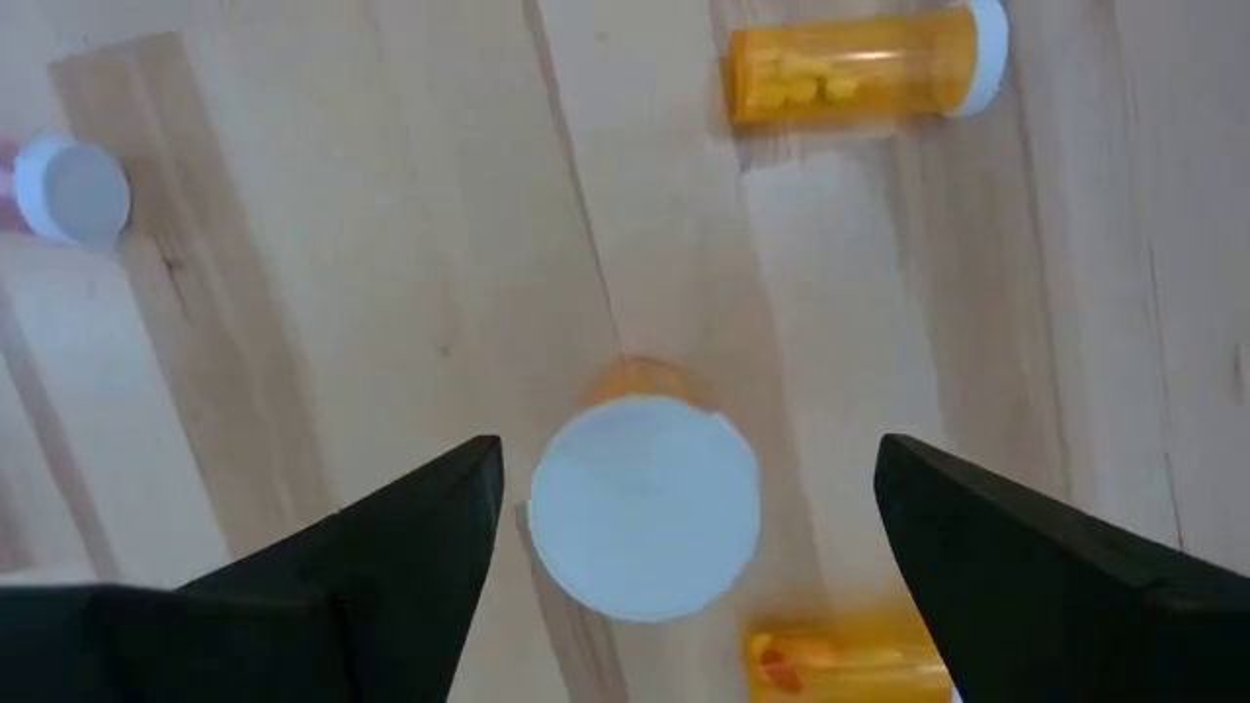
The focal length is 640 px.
Which is nearer to the camera, would you say: the pink bottle at (57, 190) or the white cap at (645, 504)?
Answer: The white cap, I think.
The white cap at (645, 504) width (m)?
Answer: Best guess: 0.043 m.
